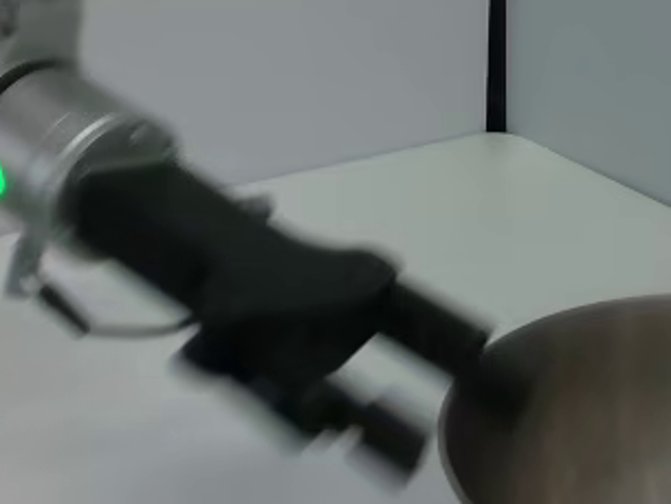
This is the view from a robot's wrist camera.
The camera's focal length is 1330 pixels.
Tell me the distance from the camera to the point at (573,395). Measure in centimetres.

54.2cm

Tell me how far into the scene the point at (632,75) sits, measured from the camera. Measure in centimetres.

86.7cm

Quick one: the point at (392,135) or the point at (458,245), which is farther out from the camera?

the point at (392,135)

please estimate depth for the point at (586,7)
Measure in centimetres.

88.9cm

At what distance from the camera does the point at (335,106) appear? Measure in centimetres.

93.7cm

